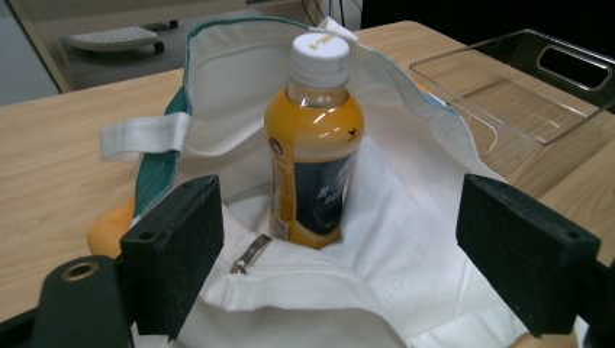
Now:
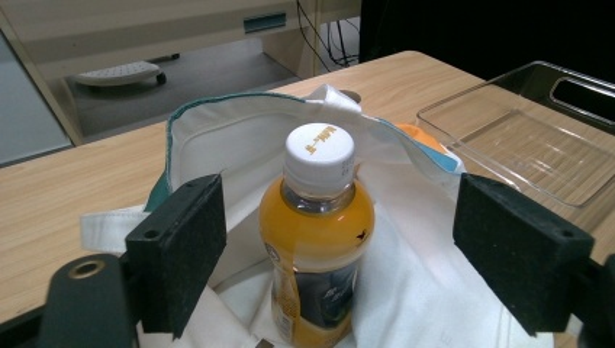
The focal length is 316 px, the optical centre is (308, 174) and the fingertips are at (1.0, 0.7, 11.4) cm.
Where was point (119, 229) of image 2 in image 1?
[141, 131]
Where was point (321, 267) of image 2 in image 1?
[317, 157]
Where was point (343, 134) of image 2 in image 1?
[340, 41]
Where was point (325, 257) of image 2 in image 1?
[321, 147]
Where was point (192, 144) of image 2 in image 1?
[205, 66]
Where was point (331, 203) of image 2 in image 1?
[328, 99]
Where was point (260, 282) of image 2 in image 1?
[260, 202]
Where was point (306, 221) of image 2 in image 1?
[306, 114]
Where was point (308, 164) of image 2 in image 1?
[311, 58]
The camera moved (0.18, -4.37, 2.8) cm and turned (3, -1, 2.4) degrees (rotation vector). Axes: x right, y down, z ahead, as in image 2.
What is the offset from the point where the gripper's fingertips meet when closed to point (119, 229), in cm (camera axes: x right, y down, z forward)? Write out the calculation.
Same point in image 1: (141, 131)
Lens distortion: small
With the camera's turn undone = (141, 131) rotated by (-3, 1, -2.4) degrees = (148, 155)
Disparity in y = 155 - 229 = -74 px
Pixels from centre = 155 - 174 = -19 px
Depth = (focal length * move down - pixels from centre * move ahead) / disparity = (316 * (-4.37) - (-19) * 2.8) / (-74) = (-1380.92 - (-53.2)) / (-74) = -1327.72 / (-74) = 17.9 cm
Right of the camera = (x - centre x) * depth / focal length = (119 - 308) * 17.9 / 316 = -10.7 cm
Down from the camera = (y - centre y) * depth / focal length = (229 - 174) * 17.9 / 316 = 3.1 cm
Offset = (right, down, depth) - fingertips = (-10.7, 3.1, 17.9) - (1.0, 0.7, 11.4) = (-11.7, 2.4, 6.5) cm
Would the fingertips close on that exact spot? no
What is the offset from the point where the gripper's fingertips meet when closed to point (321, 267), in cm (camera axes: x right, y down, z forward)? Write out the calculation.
Same point in image 1: (317, 157)
Lens distortion: small
With the camera's turn undone = (317, 157) rotated by (-3, 1, -2.4) degrees = (322, 173)
Disparity in y = 173 - 267 = -94 px
Pixels from centre = 173 - 174 = -1 px
Depth = (focal length * move down - pixels from centre * move ahead) / disparity = (316 * (-4.37) - (-1) * 2.8) / (-94) = (-1380.92 - (-2.8)) / (-94) = -1378.12 / (-94) = 14.7 cm
Right of the camera = (x - centre x) * depth / focal length = (321 - 308) * 14.7 / 316 = 0.6 cm
Down from the camera = (y - centre y) * depth / focal length = (267 - 174) * 14.7 / 316 = 4.3 cm
Offset = (right, down, depth) - fingertips = (0.6, 4.3, 14.7) - (1.0, 0.7, 11.4) = (-0.4, 3.6, 3.3) cm
Would the fingertips close on that exact spot? no
